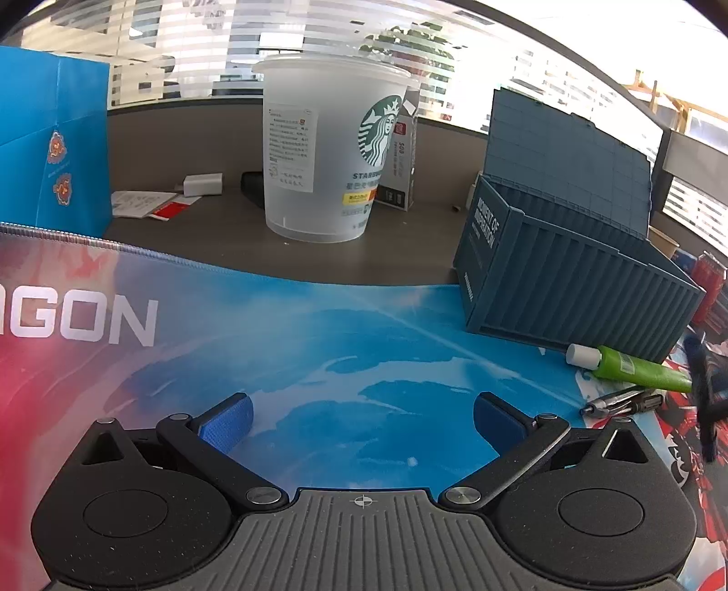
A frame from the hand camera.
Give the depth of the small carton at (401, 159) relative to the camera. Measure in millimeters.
395 millimeters
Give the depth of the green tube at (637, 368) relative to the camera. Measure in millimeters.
206 millimeters
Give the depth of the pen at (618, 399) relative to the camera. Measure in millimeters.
191 millimeters
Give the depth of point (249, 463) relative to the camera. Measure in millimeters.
136 millimeters
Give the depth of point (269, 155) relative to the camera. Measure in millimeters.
293 millimeters
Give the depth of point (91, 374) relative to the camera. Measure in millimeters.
146 millimeters
